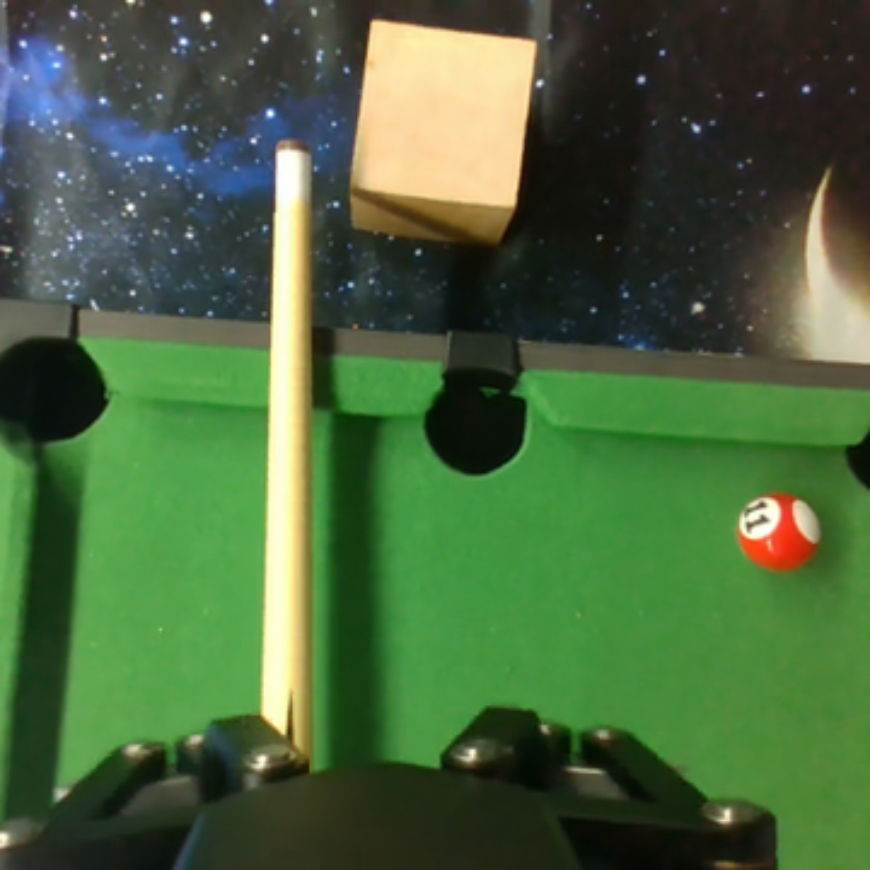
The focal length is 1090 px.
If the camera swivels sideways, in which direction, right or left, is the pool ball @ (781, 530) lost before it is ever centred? left
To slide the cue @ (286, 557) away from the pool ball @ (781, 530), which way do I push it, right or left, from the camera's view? left
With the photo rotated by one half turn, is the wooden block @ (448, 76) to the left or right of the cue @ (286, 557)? left
